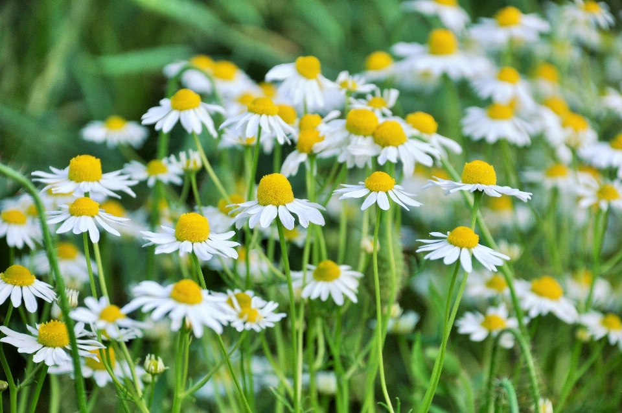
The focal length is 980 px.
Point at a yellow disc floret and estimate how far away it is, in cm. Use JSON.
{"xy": [275, 190], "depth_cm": 23.1}
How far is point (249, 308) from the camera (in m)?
0.236
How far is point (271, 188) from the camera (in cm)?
23.1
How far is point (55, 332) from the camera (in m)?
0.227
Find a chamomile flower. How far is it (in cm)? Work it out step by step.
Pixel: (479, 181)
Opposite edges: (428, 180), (530, 193)
Size in pixels = sqrt((530 - 428)^2 + (193 - 180)^2) = 103 px
Physical size: about 2.5 cm
Distance from the camera = focal length * physical size / size in pixels = 980 * 2.5 / 103 = 23.8 cm
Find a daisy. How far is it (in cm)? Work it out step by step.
Pixel: (180, 305)
Opposite edges: (132, 293), (229, 316)
Size in pixels = sqrt((229 - 132)^2 + (316 - 293)^2) = 100 px
Physical size: about 2.1 cm
Distance from the camera = focal length * physical size / size in pixels = 980 * 2.1 / 100 = 20.6 cm
